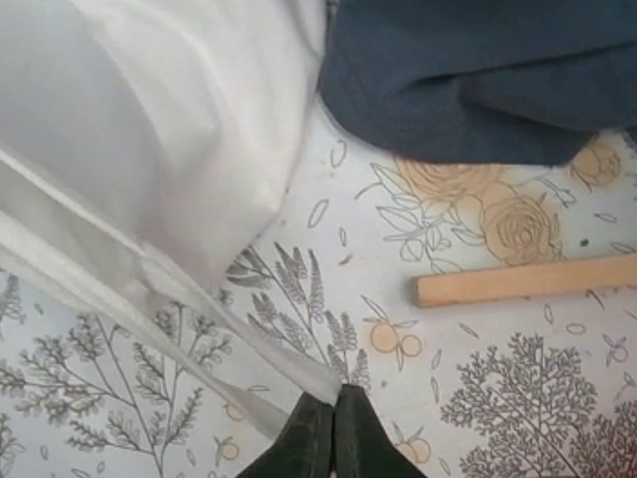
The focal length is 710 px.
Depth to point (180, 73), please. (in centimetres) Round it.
28 centimetres
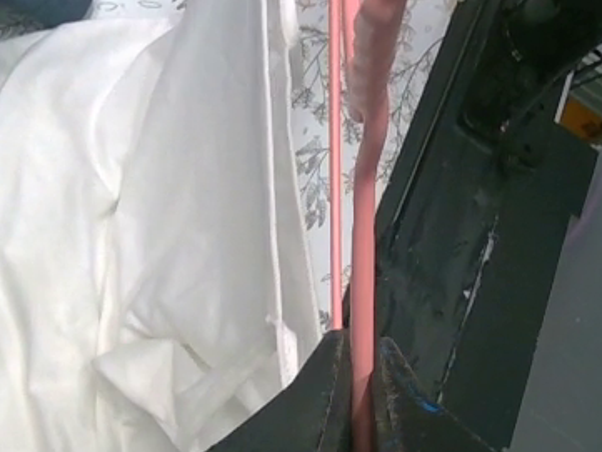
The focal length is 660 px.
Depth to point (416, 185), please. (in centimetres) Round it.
43 centimetres
